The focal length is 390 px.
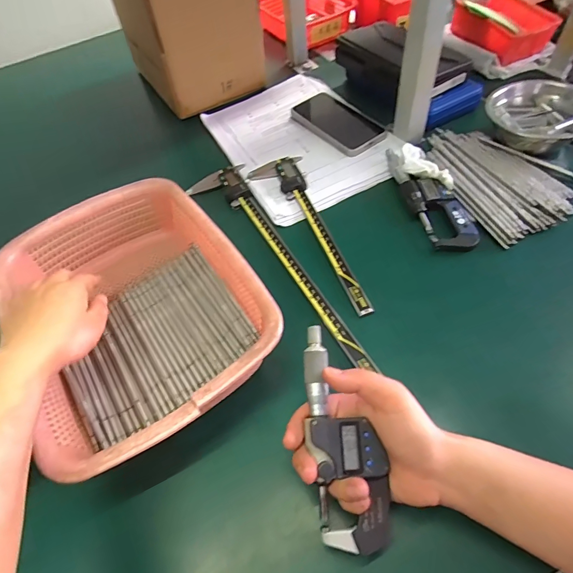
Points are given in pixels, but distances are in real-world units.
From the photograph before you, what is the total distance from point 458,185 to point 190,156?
58.0cm

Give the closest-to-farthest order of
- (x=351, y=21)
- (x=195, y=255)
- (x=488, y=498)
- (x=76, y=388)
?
1. (x=488, y=498)
2. (x=76, y=388)
3. (x=195, y=255)
4. (x=351, y=21)

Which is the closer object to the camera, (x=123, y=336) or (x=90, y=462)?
(x=90, y=462)

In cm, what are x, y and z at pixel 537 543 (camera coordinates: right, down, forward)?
(16.3, 16.7, 26.0)

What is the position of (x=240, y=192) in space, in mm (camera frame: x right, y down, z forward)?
(-62, -127, 527)

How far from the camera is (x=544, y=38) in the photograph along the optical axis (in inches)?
23.72

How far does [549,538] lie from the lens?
0.26 metres

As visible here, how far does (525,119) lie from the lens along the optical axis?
528 mm

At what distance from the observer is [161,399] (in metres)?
0.35

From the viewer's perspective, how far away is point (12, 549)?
0.681 feet

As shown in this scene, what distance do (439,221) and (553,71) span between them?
14.18 inches

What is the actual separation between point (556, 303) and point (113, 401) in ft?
1.76

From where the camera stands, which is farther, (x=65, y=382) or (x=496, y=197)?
(x=496, y=197)

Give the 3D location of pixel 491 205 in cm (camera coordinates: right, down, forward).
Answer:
(23.7, -9.3, 45.9)

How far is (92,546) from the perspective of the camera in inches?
12.03

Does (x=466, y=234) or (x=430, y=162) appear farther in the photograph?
(x=430, y=162)

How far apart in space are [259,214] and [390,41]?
34.1 cm

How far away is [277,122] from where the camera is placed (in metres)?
0.62

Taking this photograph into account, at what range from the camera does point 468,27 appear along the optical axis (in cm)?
63.5

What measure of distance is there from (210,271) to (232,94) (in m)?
0.40

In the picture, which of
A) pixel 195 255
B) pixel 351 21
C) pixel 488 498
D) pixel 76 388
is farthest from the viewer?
pixel 351 21

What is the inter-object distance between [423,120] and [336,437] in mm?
431

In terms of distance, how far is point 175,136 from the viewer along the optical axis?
0.83m
